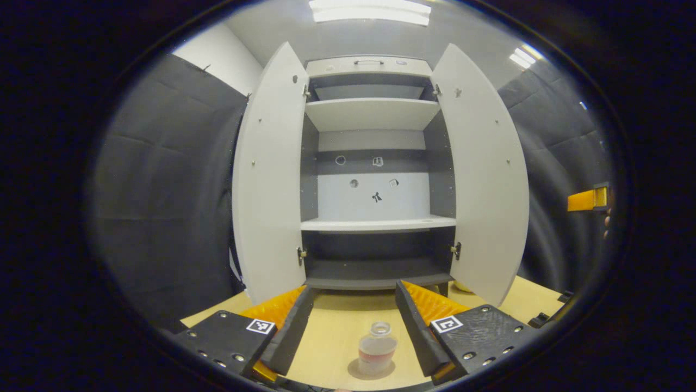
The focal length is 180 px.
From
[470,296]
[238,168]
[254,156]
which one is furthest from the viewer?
[470,296]

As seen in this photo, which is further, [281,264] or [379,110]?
[379,110]

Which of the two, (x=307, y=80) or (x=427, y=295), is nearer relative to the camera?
(x=427, y=295)

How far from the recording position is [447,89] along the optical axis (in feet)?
1.293

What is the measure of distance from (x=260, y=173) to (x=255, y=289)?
0.259m

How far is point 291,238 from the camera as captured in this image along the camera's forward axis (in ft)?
1.454

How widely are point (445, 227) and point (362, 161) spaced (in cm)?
48.9

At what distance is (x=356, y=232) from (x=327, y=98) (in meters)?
0.738

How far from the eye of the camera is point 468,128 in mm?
355

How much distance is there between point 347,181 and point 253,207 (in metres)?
0.561

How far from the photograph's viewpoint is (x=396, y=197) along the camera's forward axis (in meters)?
0.792

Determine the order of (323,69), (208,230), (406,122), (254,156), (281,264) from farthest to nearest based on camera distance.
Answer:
(208,230), (406,122), (323,69), (281,264), (254,156)

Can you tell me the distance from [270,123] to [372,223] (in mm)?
437

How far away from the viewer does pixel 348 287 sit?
0.475m

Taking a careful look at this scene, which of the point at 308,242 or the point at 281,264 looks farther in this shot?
the point at 308,242

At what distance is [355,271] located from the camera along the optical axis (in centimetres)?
57.6

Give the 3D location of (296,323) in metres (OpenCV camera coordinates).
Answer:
(-0.036, 0.096, 0.085)

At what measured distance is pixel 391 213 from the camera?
2.609ft

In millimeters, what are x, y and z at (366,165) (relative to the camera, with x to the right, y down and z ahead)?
(83, -175, 799)

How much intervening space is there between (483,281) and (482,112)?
0.471 meters

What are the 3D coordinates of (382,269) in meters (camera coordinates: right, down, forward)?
(0.126, 0.298, 0.585)

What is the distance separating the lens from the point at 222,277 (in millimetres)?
775

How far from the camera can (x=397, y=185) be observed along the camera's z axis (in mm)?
790
